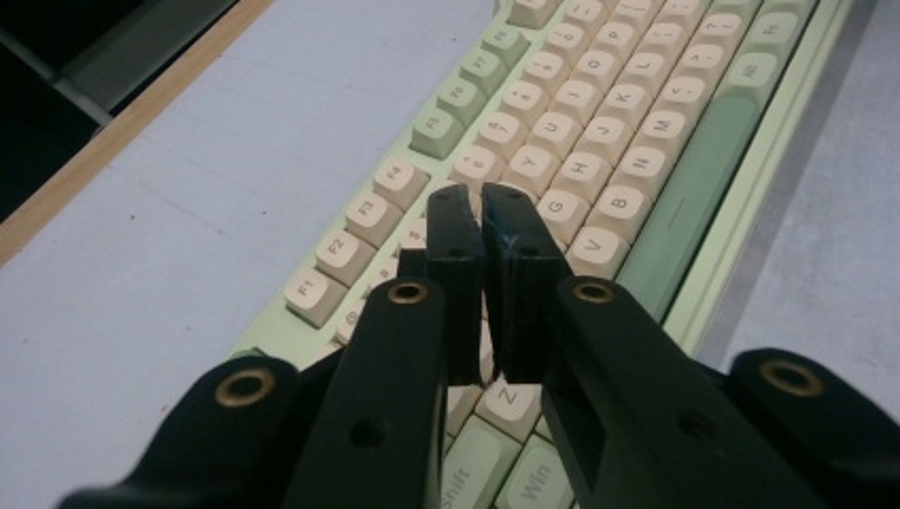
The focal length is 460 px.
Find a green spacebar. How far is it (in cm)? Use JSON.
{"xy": [676, 225], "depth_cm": 14.9}
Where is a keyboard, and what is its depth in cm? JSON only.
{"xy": [616, 104], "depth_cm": 18.0}
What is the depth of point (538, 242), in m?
0.088
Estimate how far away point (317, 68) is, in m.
0.315
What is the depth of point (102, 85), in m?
1.334
